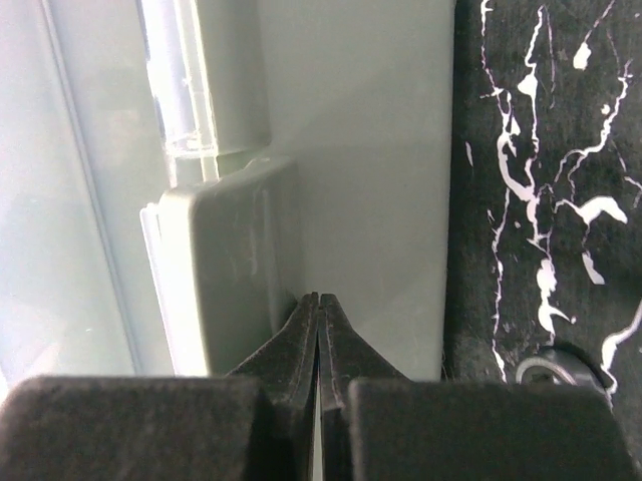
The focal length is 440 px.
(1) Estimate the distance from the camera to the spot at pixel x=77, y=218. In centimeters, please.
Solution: 15.2
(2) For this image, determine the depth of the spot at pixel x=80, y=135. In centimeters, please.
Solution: 14.5
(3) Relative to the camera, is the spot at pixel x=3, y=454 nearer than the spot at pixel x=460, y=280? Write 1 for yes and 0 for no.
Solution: 1
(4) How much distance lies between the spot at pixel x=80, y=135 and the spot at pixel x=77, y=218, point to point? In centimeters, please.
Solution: 2.9
